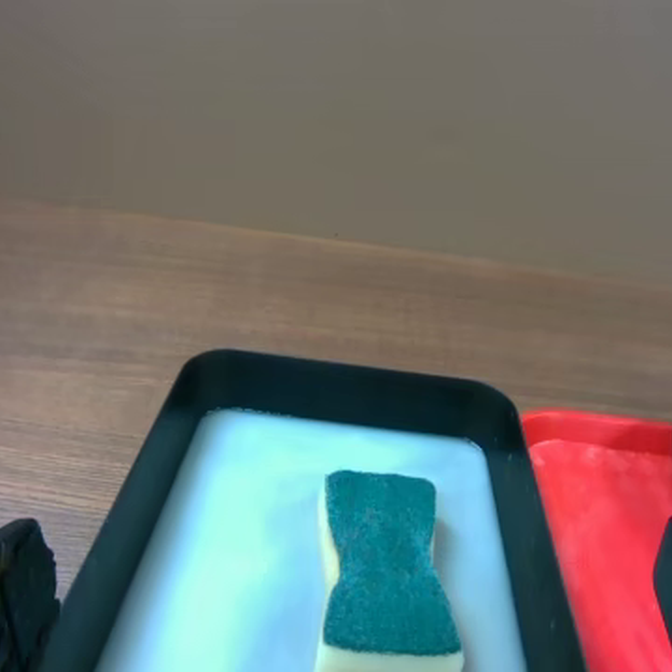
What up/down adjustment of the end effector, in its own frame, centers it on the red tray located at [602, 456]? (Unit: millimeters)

down by 155

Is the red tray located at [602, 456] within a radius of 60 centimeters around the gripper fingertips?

yep

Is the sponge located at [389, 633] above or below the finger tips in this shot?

below

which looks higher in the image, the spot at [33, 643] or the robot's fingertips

the robot's fingertips

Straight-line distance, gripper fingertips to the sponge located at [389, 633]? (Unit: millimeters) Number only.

152

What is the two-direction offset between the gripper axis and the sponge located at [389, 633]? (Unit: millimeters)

right by 13 / down by 126

